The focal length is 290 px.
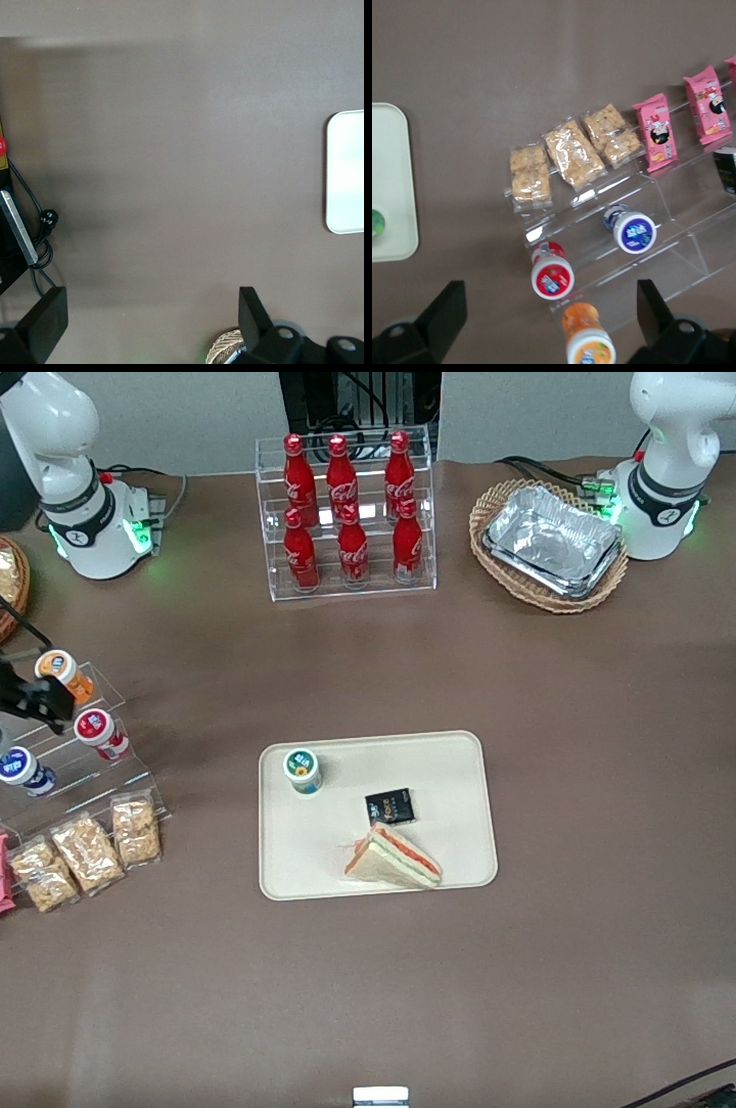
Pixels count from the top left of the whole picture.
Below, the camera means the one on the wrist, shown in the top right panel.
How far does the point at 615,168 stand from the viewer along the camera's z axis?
0.493 meters

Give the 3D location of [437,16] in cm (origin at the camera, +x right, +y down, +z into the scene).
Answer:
(-19.3, -27.6, 49.6)

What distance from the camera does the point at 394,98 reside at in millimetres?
504

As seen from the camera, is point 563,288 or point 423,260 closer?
point 563,288

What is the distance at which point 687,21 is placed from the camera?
1.729 ft

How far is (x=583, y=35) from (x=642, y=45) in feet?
0.359

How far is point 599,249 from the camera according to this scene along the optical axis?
0.560m

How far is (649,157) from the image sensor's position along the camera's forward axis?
1.596ft

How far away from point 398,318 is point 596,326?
0.392 m

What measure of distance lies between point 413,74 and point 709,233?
0.625m

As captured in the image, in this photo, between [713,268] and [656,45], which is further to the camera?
[713,268]

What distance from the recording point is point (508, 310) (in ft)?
1.833

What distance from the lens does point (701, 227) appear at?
22.55 inches

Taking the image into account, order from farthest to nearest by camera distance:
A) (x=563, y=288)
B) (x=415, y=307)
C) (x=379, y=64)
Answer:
(x=415, y=307)
(x=379, y=64)
(x=563, y=288)

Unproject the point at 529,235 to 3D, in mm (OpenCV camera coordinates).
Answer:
(-45, 99, 546)

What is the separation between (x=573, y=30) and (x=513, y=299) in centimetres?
50.6

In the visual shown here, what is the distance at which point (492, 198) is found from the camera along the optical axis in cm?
53.4
